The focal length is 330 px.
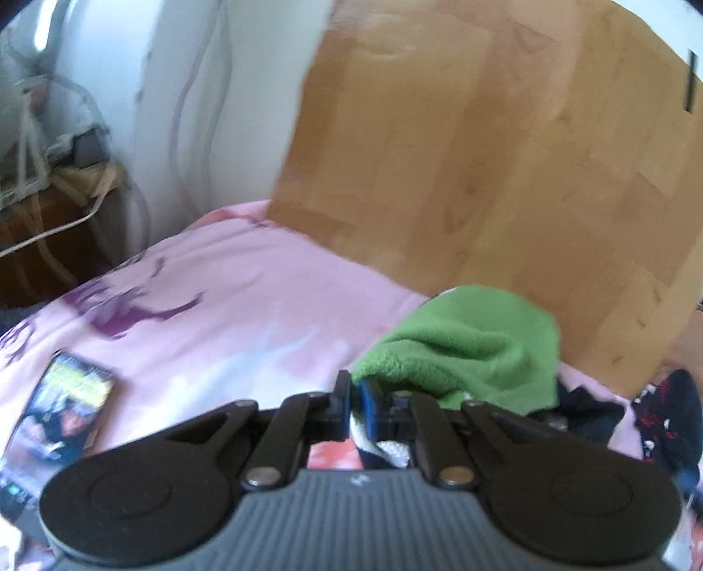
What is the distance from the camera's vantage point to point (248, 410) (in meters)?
0.083

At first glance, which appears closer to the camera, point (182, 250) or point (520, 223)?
point (182, 250)

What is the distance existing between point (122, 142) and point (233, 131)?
193 mm

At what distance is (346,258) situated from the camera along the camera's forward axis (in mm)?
489

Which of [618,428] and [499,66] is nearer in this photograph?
[499,66]

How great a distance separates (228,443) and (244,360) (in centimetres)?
20.3

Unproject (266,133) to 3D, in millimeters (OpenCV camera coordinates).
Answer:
(-147, -270, 463)

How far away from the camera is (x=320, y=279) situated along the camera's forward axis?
39.7 cm

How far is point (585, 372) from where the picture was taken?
0.444 m

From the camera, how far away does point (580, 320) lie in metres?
0.417

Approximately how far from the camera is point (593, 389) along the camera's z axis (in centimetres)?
41.8

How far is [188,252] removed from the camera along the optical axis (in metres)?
0.342

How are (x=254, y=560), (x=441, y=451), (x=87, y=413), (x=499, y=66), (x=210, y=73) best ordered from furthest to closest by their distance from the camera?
(x=210, y=73)
(x=499, y=66)
(x=87, y=413)
(x=441, y=451)
(x=254, y=560)

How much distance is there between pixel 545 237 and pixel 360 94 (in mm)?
311

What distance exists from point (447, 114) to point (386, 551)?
43.1cm

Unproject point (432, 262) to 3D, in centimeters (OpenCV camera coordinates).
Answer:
(10.5, -5.6, 45.6)

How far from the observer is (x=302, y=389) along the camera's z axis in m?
0.258

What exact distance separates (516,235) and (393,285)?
18.5 centimetres

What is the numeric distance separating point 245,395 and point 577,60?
517mm

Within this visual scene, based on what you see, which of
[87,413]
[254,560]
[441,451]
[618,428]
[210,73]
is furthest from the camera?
[210,73]

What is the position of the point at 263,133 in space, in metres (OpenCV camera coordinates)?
(-0.153, -0.272, 0.465)

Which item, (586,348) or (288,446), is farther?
(586,348)

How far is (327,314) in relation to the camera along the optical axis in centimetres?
34.6
